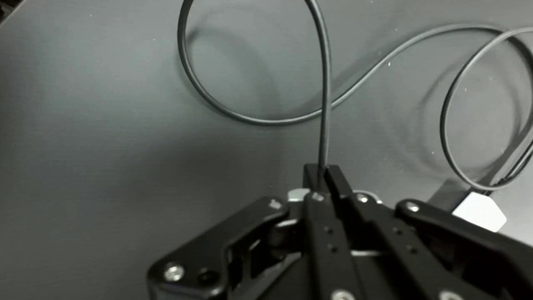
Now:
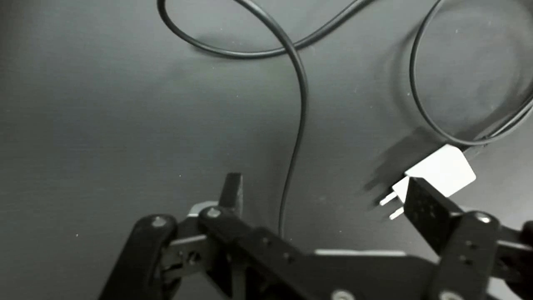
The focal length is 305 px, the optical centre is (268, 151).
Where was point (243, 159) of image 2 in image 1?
hidden
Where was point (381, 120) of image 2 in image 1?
[412, 179]
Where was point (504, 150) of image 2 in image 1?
[516, 187]
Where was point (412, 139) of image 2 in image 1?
[440, 192]
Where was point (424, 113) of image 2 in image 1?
[450, 167]
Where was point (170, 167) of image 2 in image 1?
hidden
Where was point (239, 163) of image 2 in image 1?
hidden
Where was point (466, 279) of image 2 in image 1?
on the gripper
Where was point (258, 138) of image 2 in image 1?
hidden
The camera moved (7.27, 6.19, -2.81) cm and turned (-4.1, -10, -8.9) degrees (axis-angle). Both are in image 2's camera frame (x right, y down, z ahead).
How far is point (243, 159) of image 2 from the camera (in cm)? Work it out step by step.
Match in image 1: hidden, so can't triangulate
Depth by eye ~ 29.9 cm
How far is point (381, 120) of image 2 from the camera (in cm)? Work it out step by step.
Match in image 1: (412, 179)
Lens distortion: small
With the camera's turn undone = (412, 179) rotated by (4.1, 10, 8.9) degrees = (477, 187)
Disparity in x = 477 - 381 = 96 px
Pixels from centre = 477 - 268 = 209 px
Depth = (focal length * move right - pixels from centre * move ahead) / disparity = (305 * 7.27 - 209 * (-2.81)) / 96 = (2217.35 - (-587.29)) / 96 = 2804.64 / 96 = 29.2 cm
